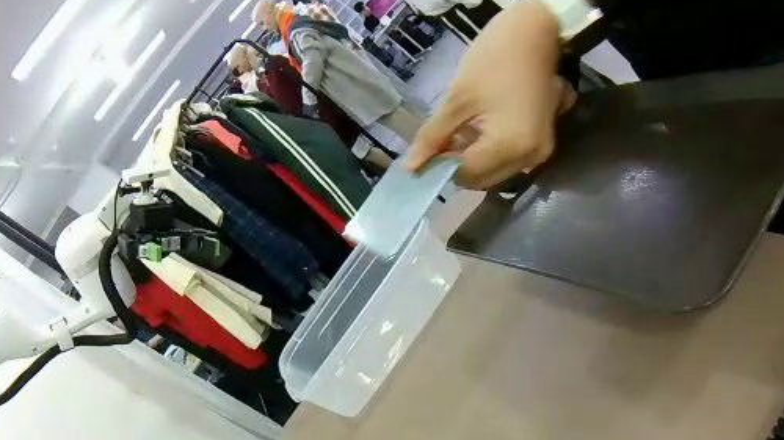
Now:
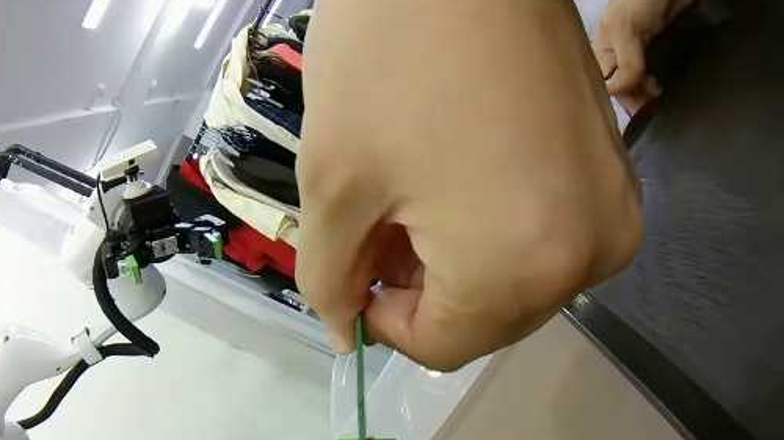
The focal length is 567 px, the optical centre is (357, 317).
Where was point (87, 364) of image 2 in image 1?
[59, 349]
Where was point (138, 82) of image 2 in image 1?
[42, 143]
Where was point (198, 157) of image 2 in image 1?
hidden
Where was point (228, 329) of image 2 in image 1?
[128, 375]
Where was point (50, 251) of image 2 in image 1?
out of view
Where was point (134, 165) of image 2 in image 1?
[149, 179]
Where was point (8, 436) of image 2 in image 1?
out of view
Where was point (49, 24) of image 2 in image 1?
out of view
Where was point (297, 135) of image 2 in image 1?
[215, 202]
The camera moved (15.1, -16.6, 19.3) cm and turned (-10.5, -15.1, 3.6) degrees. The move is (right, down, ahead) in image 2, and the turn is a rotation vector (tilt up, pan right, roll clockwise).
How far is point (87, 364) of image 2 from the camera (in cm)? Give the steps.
In image 1: (59, 349)
Lens distortion: too large to triangulate
Estimated depth ≈ 82.8 cm
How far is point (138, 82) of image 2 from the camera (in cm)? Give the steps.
In image 1: (42, 143)
Lens distortion: too large to triangulate
Estimated depth ≈ 385.7 cm
